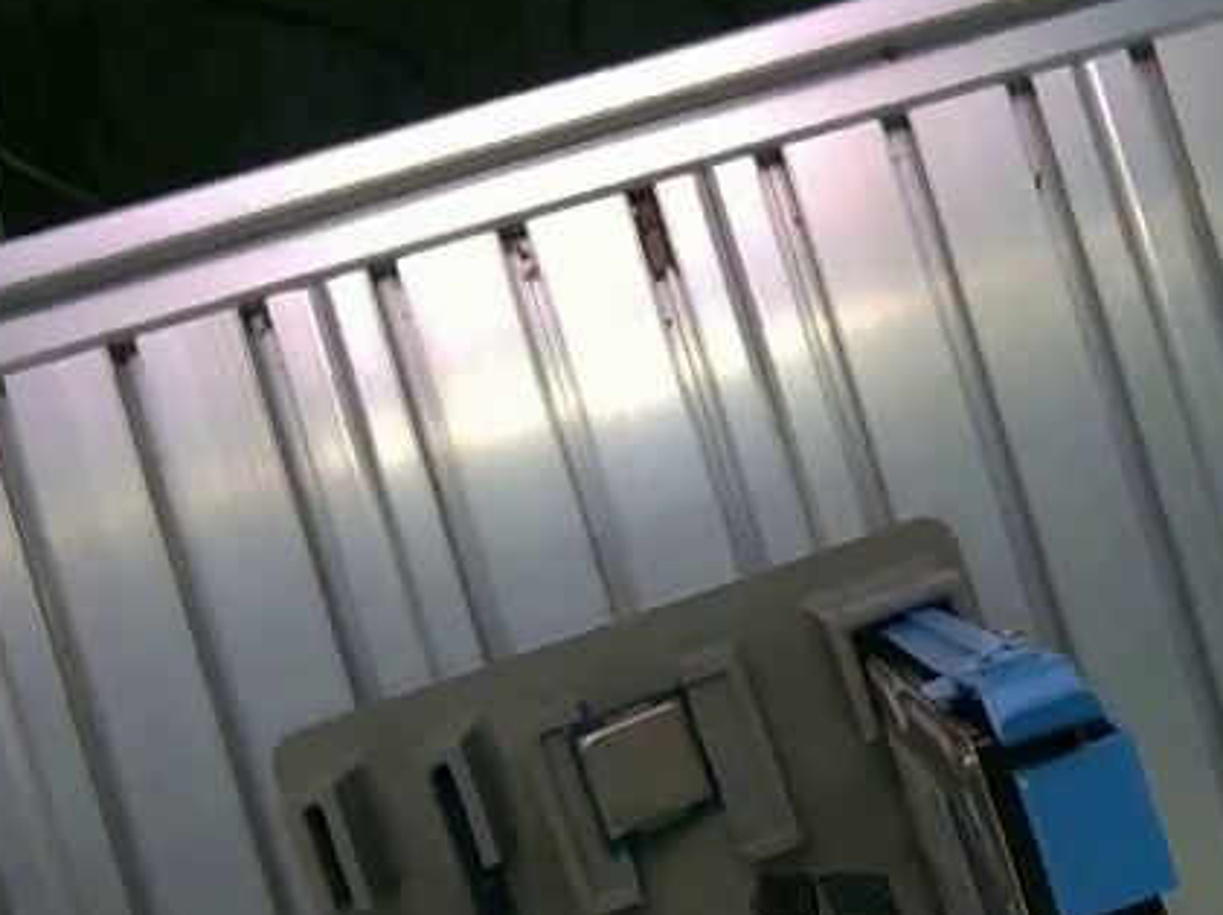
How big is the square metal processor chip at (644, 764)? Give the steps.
Physical size ≈ 3.4 cm
Edge pixels: (624, 712), (668, 826)
Size in the image = √((668 − 624)² + (826 − 712)²) = 122 px
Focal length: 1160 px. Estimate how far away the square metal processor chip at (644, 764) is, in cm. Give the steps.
Distance from the camera = focal length × physical size / size in the image = 1160 × 3.4 / 122 = 32.3 cm
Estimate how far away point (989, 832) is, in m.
0.20
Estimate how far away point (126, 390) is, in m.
0.34
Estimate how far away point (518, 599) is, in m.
0.34
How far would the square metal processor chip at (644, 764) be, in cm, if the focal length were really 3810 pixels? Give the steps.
Distance from the camera = focal length × physical size / size in the image = 3810 × 3.4 / 122 = 106.2 cm
